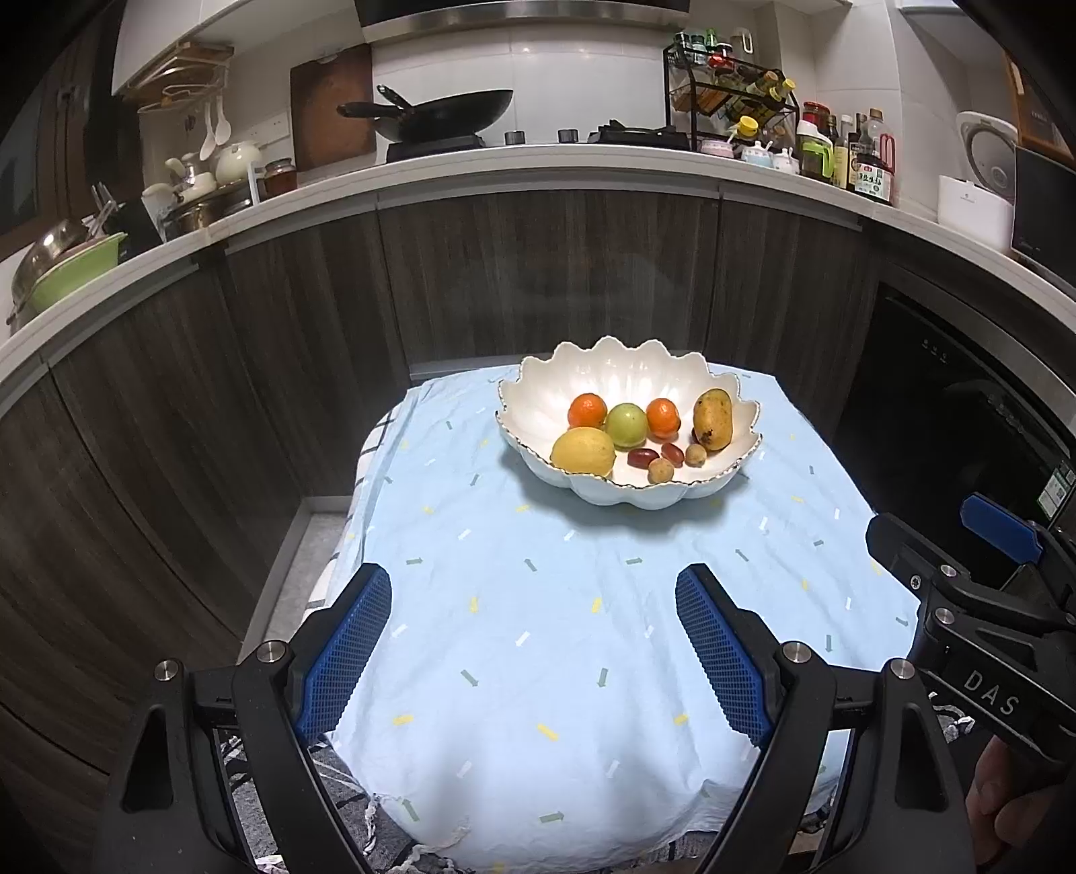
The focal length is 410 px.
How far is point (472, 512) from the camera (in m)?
0.390
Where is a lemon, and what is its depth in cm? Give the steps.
Pixel: (580, 450)
Edges: (553, 447), (615, 453)
Apparent size = sqrt((615 - 553)**2 + (453 - 447)**2) = 62 px
Physical size ~ 5.9 cm
Distance from the camera = focal length * physical size / apparent size = 410 * 5.9 / 62 = 39.0 cm
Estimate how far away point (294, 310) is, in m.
0.665
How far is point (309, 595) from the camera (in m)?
0.840
